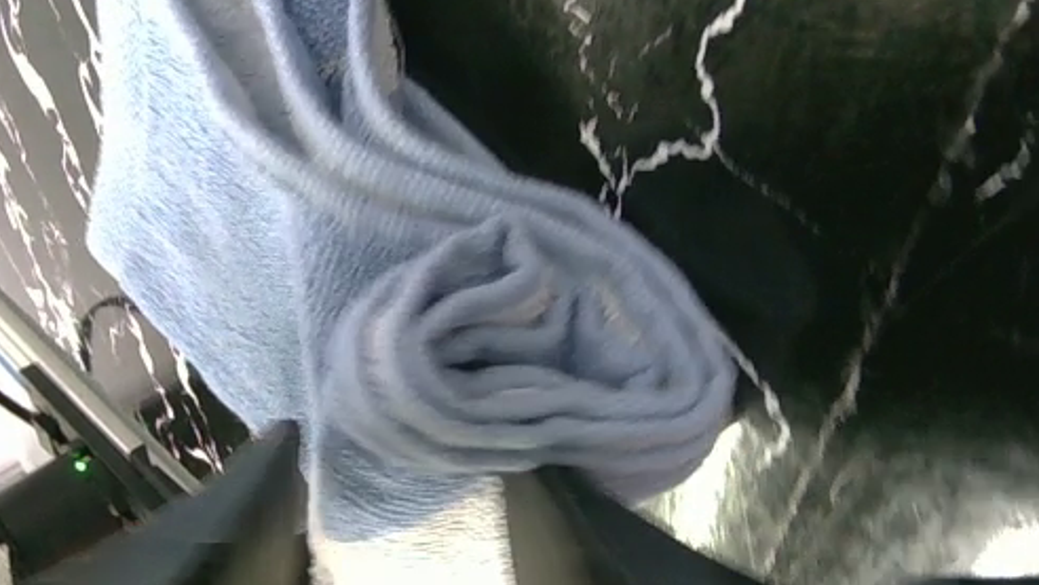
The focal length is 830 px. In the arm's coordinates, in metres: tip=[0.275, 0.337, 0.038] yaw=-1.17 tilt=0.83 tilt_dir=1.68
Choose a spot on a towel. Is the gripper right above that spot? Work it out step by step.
Towel: at (455, 322)
Where the gripper would land: (506, 367)
Gap right in the picture ~ 0.017 m, ignoring height (the point only appears left of the landing spot because of the viewpoint)
Gap up in the picture ~ 0.038 m
Picture right, in the arm's axes = (cos(yaw), sin(yaw)) = (cos(-1.17), sin(-1.17)) = (0.390, -0.921)
Picture up, in the arm's axes = (-sin(yaw), cos(yaw)) = (0.921, 0.390)
Move = gap right * picture right + gap up * picture up = 0.017 * (0.390, -0.921) + 0.038 * (0.921, 0.390) = (0.042, -0.001) m
New position = tip + move = (0.275, 0.337) + (0.042, -0.001) = (0.317, 0.336) m
Length of the move = sqrt(0.042**2 + (-0.001)**2) = 0.042 m
Lined up (within 0.02 m)? 0.042 >= 0.02, so no
